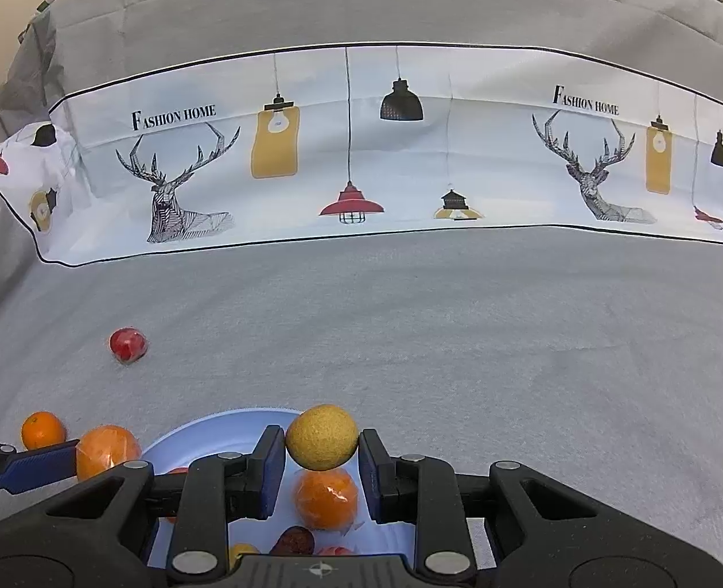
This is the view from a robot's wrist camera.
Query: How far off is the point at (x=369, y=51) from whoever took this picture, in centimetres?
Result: 52.2 centimetres
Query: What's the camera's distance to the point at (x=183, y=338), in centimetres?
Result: 37.2 centimetres
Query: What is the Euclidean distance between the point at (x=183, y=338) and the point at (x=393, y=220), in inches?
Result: 11.5 inches
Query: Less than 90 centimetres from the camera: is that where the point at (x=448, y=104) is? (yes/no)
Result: yes
